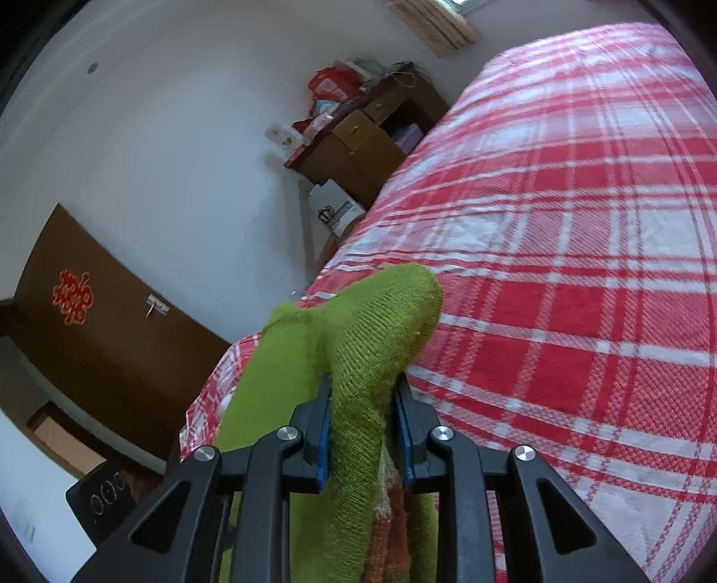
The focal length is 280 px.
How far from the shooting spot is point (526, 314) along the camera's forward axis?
0.139 metres

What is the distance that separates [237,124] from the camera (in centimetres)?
137.0

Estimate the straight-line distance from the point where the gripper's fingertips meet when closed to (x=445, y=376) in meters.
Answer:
0.060

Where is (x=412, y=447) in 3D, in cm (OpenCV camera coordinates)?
(1.5, 4.1, 7.3)

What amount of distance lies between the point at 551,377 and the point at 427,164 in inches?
12.90

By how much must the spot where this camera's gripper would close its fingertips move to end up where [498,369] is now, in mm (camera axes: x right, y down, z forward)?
(75, -3, 7)

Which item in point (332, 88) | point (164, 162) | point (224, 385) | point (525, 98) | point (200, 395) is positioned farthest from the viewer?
point (332, 88)

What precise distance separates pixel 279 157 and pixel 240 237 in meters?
0.591

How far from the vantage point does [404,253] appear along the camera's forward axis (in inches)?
9.69

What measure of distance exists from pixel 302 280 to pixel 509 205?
5.344ft

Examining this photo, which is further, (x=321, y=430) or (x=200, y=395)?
(x=200, y=395)

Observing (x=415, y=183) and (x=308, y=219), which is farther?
(x=308, y=219)

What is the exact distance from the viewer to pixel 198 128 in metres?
1.247

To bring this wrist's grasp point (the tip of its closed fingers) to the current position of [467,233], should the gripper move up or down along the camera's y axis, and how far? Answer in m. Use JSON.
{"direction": "up", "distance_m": 0.095}

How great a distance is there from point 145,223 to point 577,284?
5.854ft

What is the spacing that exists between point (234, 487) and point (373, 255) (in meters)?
0.254

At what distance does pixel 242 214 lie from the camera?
1.495 meters

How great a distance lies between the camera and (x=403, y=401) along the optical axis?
9.4cm

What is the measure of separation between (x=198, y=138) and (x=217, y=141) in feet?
0.444

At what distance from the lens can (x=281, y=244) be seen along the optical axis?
1.644 meters

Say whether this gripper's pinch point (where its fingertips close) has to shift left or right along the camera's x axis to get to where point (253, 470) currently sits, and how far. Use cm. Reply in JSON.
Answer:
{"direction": "left", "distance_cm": 3.0}

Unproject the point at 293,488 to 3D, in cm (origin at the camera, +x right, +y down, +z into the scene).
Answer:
(-2.0, 5.3, 6.8)

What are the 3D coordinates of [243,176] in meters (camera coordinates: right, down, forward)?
(-0.722, -0.818, 1.458)

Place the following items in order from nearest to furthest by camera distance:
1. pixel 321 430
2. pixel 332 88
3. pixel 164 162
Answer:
pixel 321 430, pixel 164 162, pixel 332 88

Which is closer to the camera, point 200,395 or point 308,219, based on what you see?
point 200,395

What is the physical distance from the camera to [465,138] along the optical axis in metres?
0.306

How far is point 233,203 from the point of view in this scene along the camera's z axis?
145.5cm
